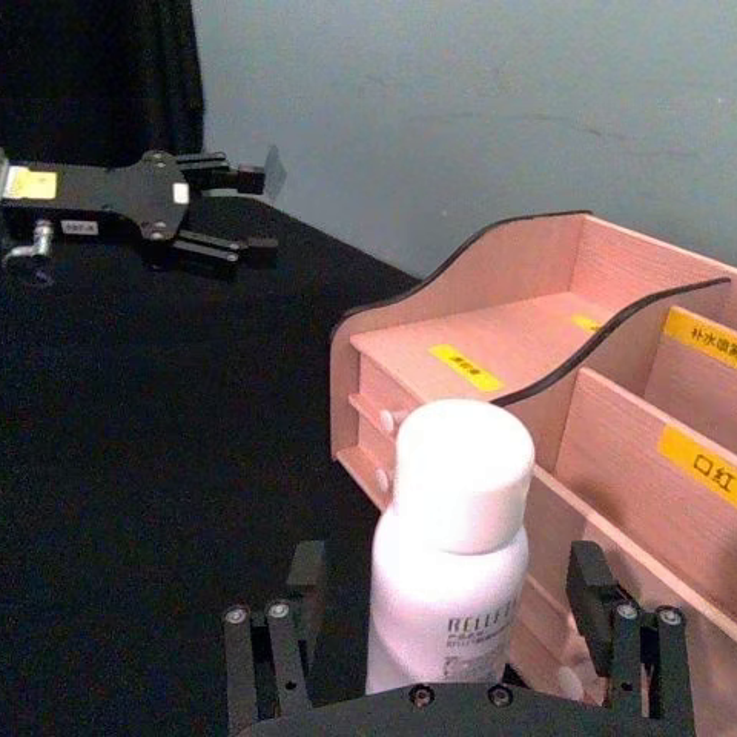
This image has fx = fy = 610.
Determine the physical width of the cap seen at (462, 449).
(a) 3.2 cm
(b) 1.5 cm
(a) 3.2 cm
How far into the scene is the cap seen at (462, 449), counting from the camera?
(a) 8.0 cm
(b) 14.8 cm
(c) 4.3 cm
(b) 14.8 cm
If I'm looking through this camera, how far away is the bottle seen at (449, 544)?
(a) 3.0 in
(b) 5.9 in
(b) 5.9 in
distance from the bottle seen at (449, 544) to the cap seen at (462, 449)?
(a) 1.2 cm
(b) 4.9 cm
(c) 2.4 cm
(c) 2.4 cm
